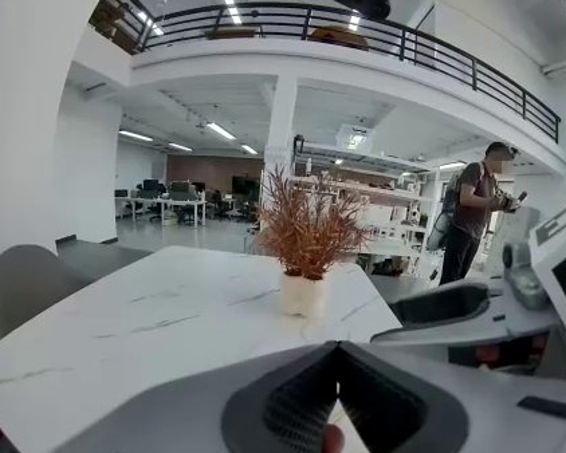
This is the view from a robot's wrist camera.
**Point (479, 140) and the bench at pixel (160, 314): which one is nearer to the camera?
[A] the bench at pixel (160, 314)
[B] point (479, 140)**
[A] the bench at pixel (160, 314)

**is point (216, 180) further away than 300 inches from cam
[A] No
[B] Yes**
[A] No

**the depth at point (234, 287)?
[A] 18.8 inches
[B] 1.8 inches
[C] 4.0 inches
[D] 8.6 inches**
[A] 18.8 inches

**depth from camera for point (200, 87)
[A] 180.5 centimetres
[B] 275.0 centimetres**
[B] 275.0 centimetres

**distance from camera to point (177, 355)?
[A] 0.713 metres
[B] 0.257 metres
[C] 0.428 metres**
[B] 0.257 metres

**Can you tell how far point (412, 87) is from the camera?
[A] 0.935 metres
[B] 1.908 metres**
[B] 1.908 metres

